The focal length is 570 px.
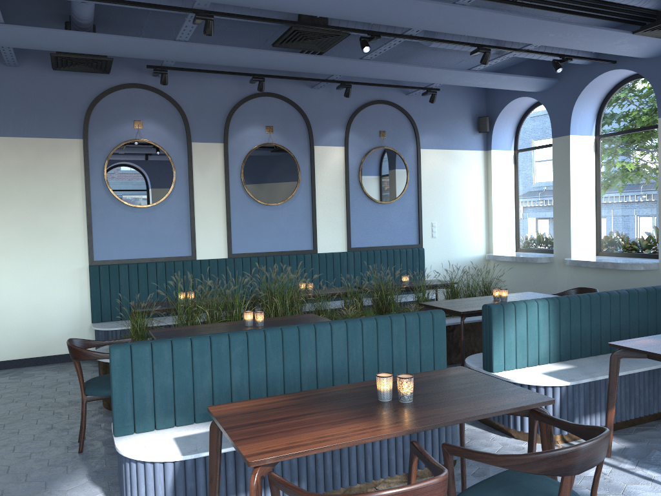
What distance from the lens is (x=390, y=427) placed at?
7.61ft

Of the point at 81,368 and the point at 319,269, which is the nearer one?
the point at 81,368

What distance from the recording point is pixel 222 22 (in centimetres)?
654

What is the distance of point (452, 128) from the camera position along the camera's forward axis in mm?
9109

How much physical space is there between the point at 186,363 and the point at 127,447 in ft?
1.73

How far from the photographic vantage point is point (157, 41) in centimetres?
575

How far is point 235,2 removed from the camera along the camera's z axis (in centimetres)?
463

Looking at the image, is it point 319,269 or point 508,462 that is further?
point 319,269

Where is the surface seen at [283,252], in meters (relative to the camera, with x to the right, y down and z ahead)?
(-0.66, 0.07, 7.97)

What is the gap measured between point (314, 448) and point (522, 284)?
7.32 meters

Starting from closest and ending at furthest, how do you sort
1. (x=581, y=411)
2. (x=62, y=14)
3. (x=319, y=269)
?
(x=581, y=411) → (x=62, y=14) → (x=319, y=269)

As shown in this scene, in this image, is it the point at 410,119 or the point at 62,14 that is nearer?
the point at 62,14

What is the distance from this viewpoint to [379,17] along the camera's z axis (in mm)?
5055

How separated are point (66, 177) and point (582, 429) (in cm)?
636

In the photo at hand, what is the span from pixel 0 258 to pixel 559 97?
7.45 metres

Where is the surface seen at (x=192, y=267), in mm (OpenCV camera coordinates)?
(-1797, 256, 7429)

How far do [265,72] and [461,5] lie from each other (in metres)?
3.43

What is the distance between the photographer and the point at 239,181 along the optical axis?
25.3 feet

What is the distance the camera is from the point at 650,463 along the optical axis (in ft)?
11.9

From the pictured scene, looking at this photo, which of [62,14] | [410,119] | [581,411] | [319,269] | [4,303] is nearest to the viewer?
[581,411]

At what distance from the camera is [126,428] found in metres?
3.15

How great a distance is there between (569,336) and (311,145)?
472 cm

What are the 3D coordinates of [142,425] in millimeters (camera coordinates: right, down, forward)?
(-1043, 989, 3183)
